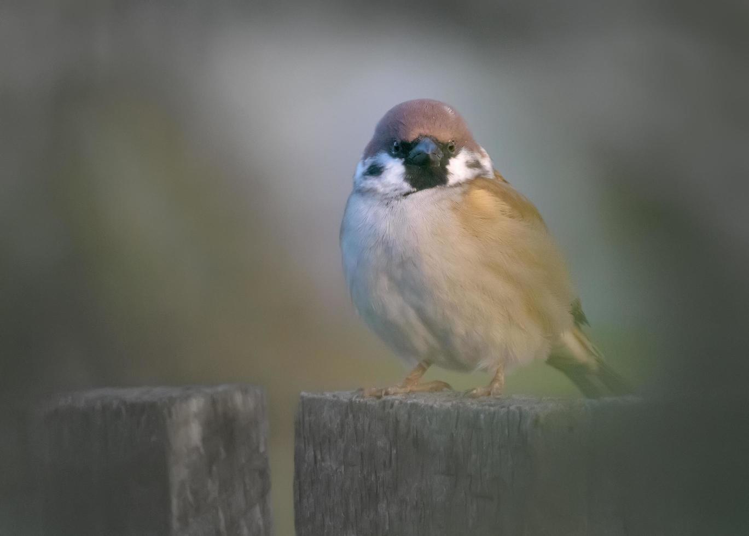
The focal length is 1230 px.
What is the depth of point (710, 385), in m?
0.136
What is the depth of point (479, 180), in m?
0.298
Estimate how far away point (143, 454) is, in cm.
19.0
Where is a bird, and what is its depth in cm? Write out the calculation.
Position in the image: (459, 260)
Endpoints: (371, 139), (585, 395)
Size in the image = sqrt((585 - 371)^2 + (395 - 139)^2) = 334 px
Physical size: about 7.8 cm
Distance from the camera = focal length * physical size / size in the image = 1230 * 7.8 / 334 = 28.7 cm
